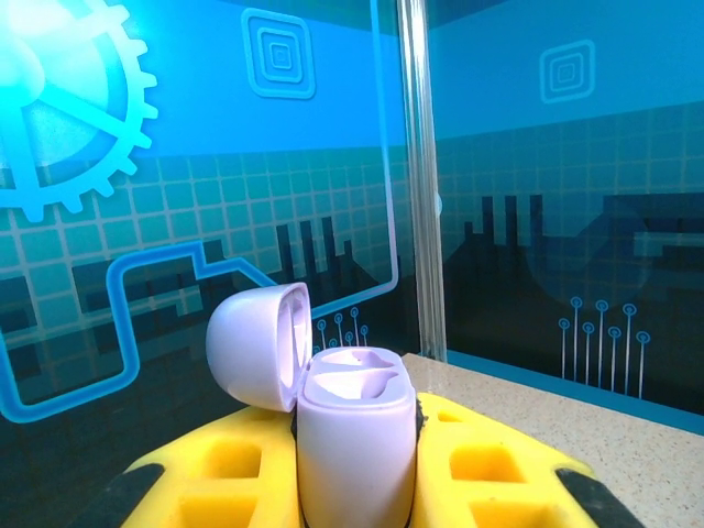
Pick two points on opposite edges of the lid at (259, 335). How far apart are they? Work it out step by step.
Physical span ≈ 2.1 cm
Endpoints: (259, 288), (259, 406)
Span in pixels = 406 - 288 = 118 px
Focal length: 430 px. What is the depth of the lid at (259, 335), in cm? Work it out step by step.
Distance = focal length * physical span / span in pixels = 430 * 2.1 / 118 = 7.7 cm
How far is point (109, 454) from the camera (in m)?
0.490
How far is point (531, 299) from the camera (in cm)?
72.2
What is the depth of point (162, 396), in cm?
52.8
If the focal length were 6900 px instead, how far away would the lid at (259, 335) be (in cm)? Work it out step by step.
Distance = focal length * physical span / span in pixels = 6900 * 2.1 / 118 = 122.8 cm
